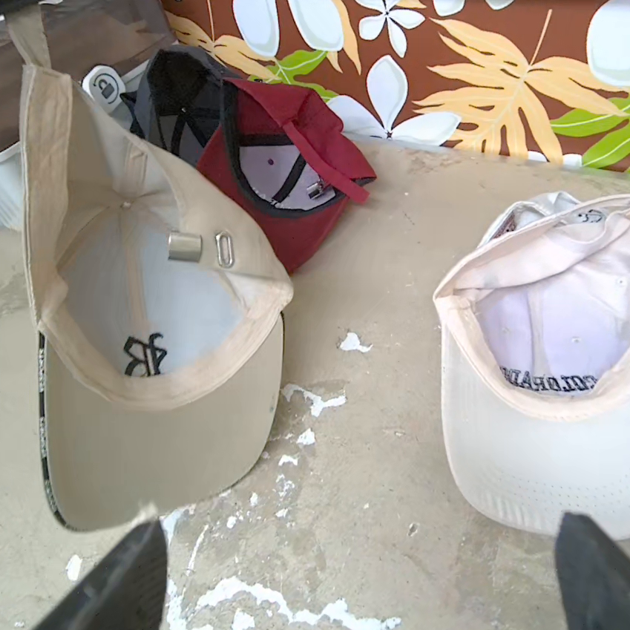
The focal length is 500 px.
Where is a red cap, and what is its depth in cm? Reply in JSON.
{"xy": [280, 159], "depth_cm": 67.9}
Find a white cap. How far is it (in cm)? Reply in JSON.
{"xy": [571, 304], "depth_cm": 45.9}
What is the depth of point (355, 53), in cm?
71.3
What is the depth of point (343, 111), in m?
0.783
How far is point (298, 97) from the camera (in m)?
0.618
